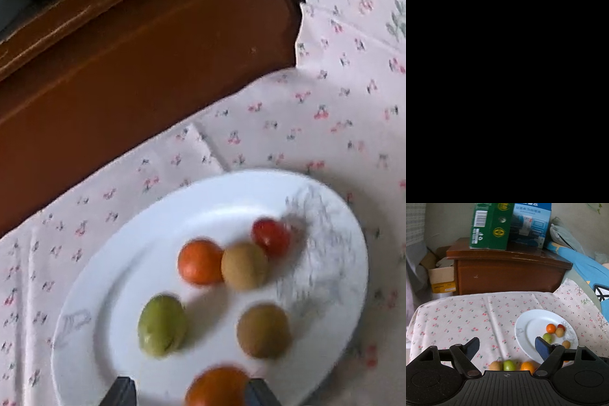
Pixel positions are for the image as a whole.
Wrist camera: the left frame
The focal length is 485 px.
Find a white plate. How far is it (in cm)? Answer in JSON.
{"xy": [100, 333], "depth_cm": 30.9}
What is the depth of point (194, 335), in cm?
27.3
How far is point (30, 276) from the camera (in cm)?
40.9
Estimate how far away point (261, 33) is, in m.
0.402
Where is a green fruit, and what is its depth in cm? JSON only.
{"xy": [162, 324], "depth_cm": 26.0}
